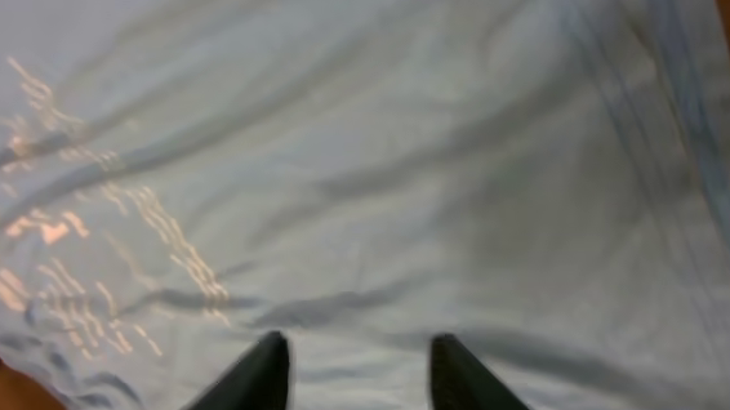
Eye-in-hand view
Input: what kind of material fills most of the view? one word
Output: fabric
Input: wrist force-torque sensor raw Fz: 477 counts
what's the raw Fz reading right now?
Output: 477 counts
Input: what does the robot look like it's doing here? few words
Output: handling or folding fabric
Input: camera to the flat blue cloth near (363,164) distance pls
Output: The camera sees the flat blue cloth near (363,164) at a depth of 18.9 centimetres.
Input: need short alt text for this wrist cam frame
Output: Gripper over wrinkled pale cloth
